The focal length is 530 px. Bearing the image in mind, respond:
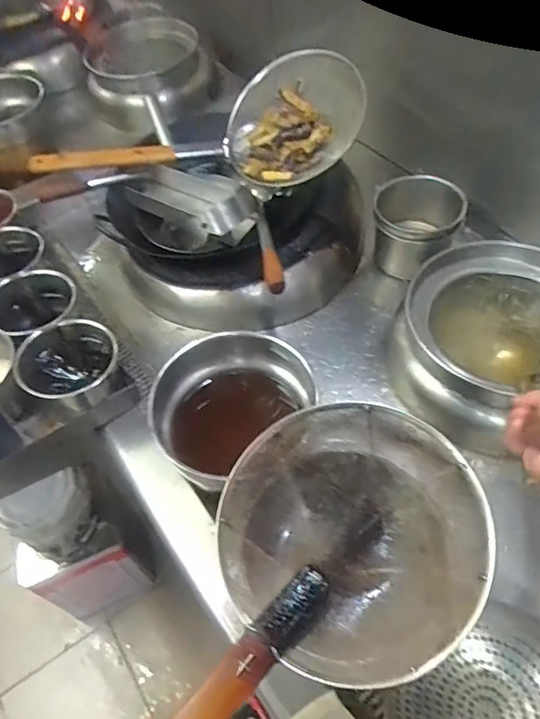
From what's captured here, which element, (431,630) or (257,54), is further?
(257,54)

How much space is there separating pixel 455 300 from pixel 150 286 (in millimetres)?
611

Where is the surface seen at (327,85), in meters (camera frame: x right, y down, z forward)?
(0.116, -0.557, 1.076)

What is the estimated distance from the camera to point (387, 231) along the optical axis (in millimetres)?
1087

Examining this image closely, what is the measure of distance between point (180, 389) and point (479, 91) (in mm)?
864

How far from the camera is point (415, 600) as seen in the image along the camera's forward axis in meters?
0.576

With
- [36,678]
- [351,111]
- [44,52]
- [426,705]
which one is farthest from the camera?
[44,52]

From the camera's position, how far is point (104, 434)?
876 millimetres

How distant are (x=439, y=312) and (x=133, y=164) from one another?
68.9cm

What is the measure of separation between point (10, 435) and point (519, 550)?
0.785 meters

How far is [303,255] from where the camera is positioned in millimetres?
1024

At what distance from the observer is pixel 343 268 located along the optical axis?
1.102 metres

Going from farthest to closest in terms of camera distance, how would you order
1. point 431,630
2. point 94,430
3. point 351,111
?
point 351,111
point 94,430
point 431,630

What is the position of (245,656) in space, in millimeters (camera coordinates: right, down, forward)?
(-24, 297, 530)

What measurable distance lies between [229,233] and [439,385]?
1.550 ft

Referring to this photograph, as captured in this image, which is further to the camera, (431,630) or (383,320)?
(383,320)

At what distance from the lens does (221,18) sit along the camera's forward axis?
1.514 metres

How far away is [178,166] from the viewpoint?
1.128 m

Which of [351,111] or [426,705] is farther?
[351,111]

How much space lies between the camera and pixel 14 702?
4.484 ft

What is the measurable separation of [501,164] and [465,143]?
0.089 metres

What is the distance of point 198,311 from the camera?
3.590ft

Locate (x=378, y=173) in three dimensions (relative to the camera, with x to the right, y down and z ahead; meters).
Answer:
(0.279, -0.479, 1.360)
